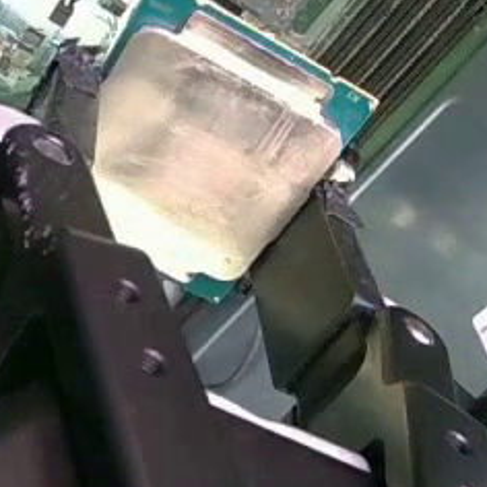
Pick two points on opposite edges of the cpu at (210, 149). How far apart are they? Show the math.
Real size ≈ 4.2 cm
Edges: (101, 85), (302, 204)
Size in the image = √((302 − 101)² + (204 − 85)²) = 234 px
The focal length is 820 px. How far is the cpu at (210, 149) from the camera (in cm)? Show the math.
Depth = focal length × real size ÷ size in the image = 820 × 4.2 ÷ 234 = 14.7 cm
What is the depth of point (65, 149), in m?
0.116
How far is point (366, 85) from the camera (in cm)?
31.0
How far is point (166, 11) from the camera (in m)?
0.132
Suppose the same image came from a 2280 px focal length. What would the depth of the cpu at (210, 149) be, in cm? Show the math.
Depth = focal length × real size ÷ size in the image = 2280 × 4.2 ÷ 234 = 40.9 cm
